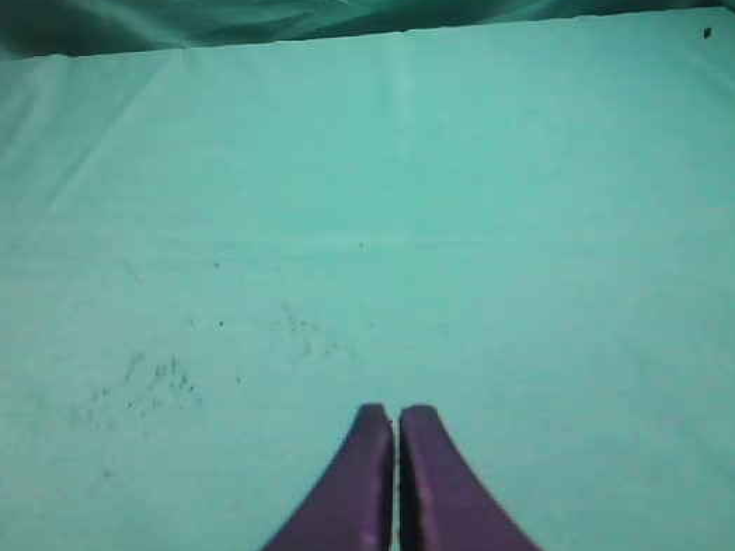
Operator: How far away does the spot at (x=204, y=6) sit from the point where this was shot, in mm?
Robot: roughly 666 millimetres
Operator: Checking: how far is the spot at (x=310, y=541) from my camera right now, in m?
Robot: roughly 0.076 metres
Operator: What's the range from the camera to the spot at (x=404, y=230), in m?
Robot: roughly 0.390 metres
